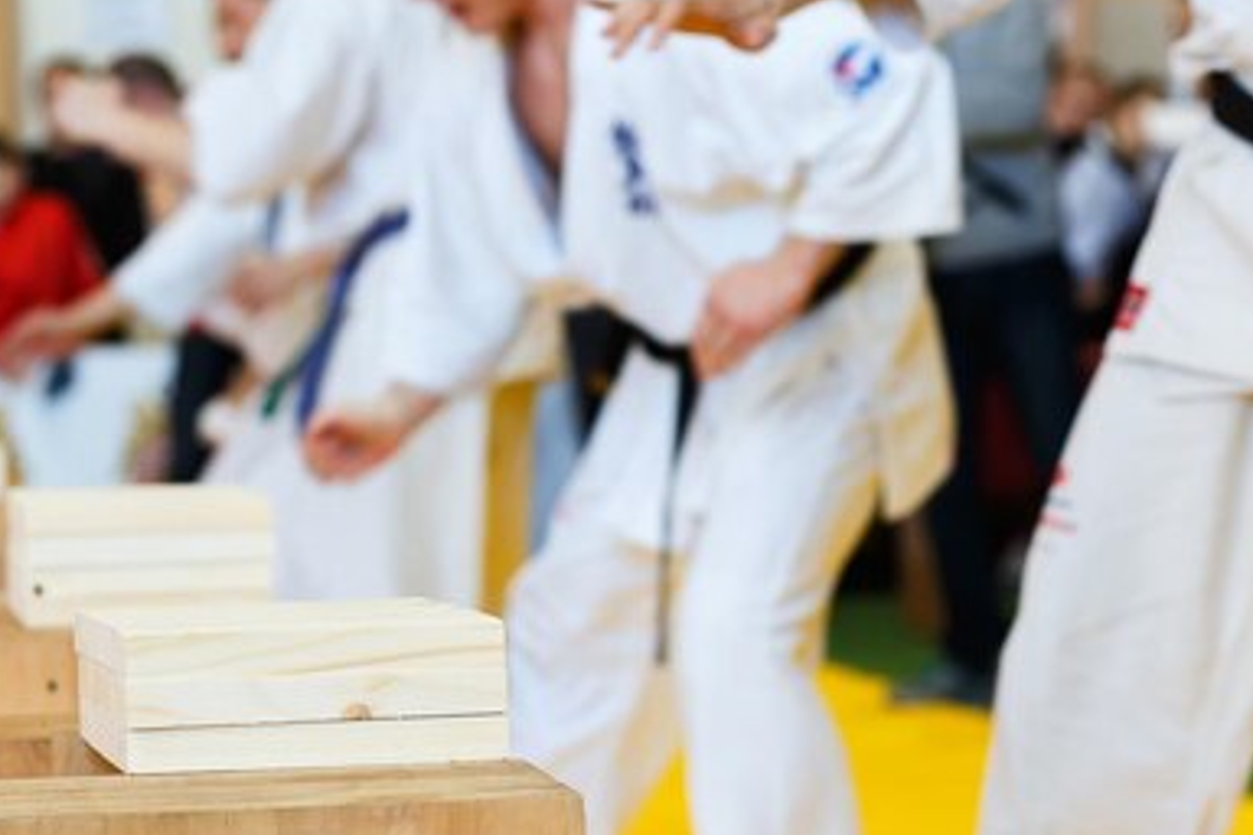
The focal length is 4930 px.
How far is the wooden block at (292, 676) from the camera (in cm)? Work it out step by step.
Edges: (77, 693), (508, 679)
Physical size ≈ 25.0 cm
Apparent size = √((508 − 77)² + (693 − 679)²) = 431 px
Depth = focal length × physical size / apparent size = 4930 × 25.0 / 431 = 286.0 cm
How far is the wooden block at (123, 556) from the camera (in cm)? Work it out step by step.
Edges: (4, 558), (273, 555)
Physical size ≈ 21.7 cm
Apparent size = √((273 − 4)² + (558 − 555)²) = 269 px
Depth = focal length × physical size / apparent size = 4930 × 21.7 / 269 = 397.7 cm
